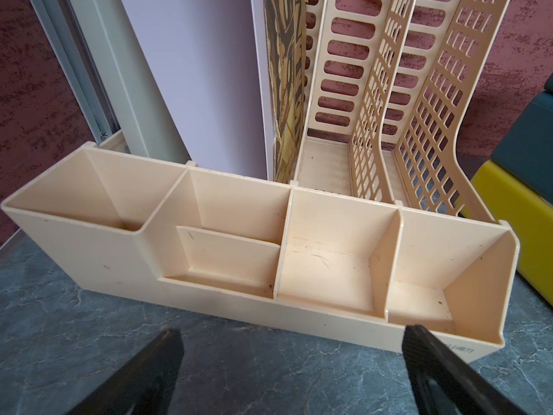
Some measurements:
- How far apart are pixel (x=131, y=57) and pixel (x=409, y=63) in real space, point to point? Tell me briefly.
- Approximately 13.7 in.
- Tell me how far into the scene pixel (x=329, y=20) sits, measured from the camera. Tell me briefly.
- Maybe 11.9 in.
- quick q: pixel (x=463, y=329) farther from cam than pixel (x=33, y=63)? (Y/N)
- N
- which is nearer, pixel (x=151, y=120) or pixel (x=131, y=57)
Tell me briefly.
- Should be pixel (x=131, y=57).
- Compare pixel (x=104, y=185) with pixel (x=409, y=63): which one is closer to the camera? Tell me briefly.
- pixel (x=104, y=185)
- how far between pixel (x=104, y=185) and pixel (x=33, y=63)
Tell me briefly.
- ~9.5 in
- Estimate the distance that separates pixel (x=329, y=20) and pixel (x=151, y=120). Tell me briefly.
- roughly 10.5 in
